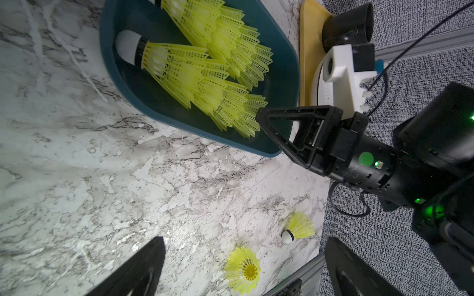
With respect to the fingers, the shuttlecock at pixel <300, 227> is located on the right.
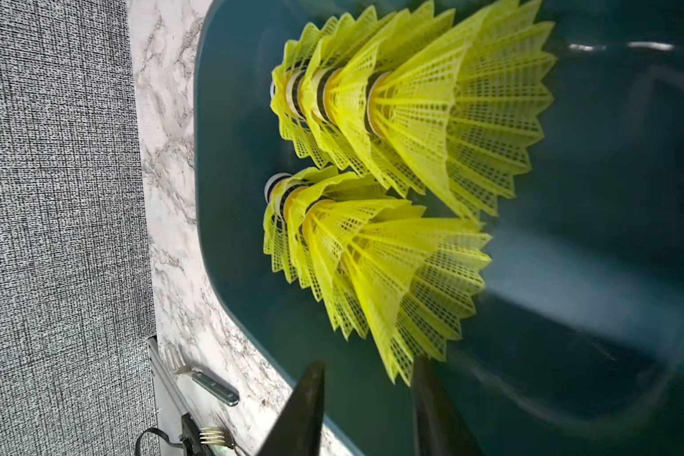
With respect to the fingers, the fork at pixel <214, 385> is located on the left.
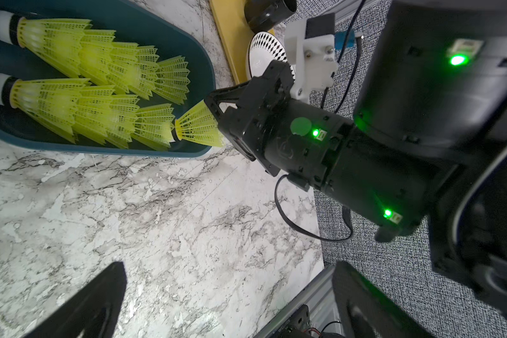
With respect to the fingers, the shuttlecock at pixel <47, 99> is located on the left.
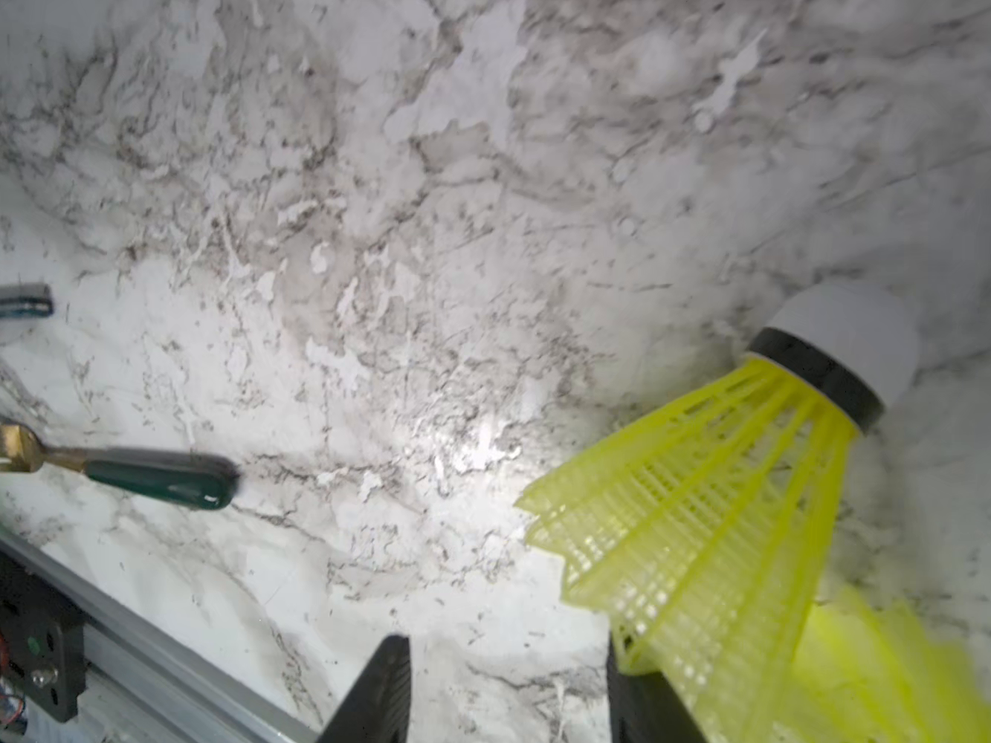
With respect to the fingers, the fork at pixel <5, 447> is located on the left.
